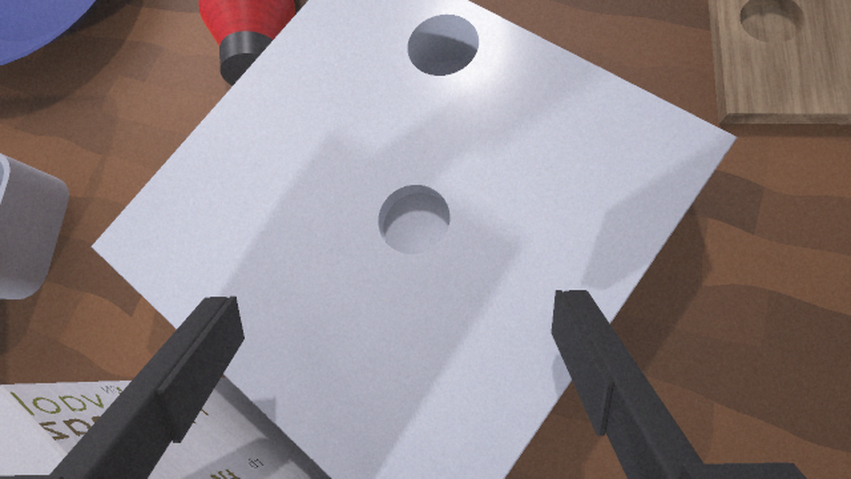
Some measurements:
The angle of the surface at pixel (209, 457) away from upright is 0°.
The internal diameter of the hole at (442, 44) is 3.1 cm.
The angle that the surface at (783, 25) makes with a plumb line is 90°.
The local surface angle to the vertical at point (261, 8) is 40°.
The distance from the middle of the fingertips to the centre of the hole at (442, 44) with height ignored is 11.6 cm.
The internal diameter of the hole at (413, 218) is 2.8 cm.
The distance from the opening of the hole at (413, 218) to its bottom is 0.9 cm.
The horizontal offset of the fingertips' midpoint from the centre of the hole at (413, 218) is 3.9 cm.
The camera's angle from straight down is 18°.
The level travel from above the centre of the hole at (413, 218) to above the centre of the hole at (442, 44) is 7.8 cm.
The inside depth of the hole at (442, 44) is 3.1 cm.
